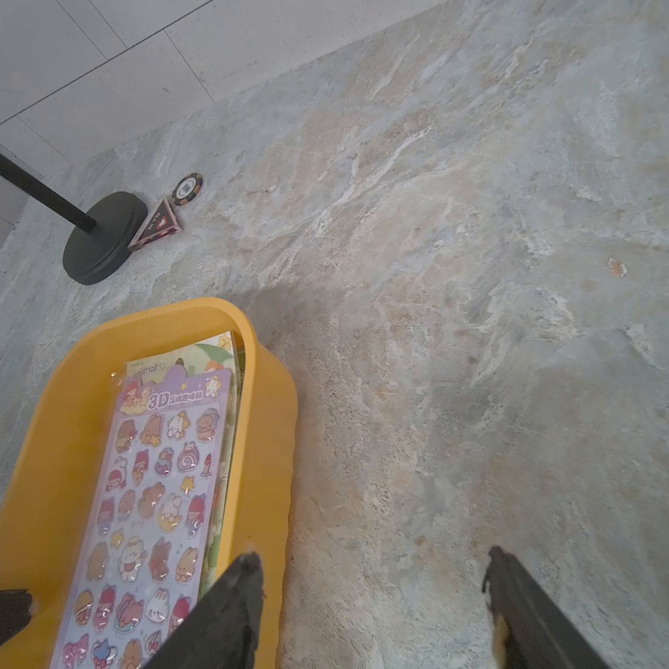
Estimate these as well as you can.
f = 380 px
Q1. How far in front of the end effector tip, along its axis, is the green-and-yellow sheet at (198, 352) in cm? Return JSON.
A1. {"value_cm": 16.5}

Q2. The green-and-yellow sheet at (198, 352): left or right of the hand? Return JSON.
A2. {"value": "left"}

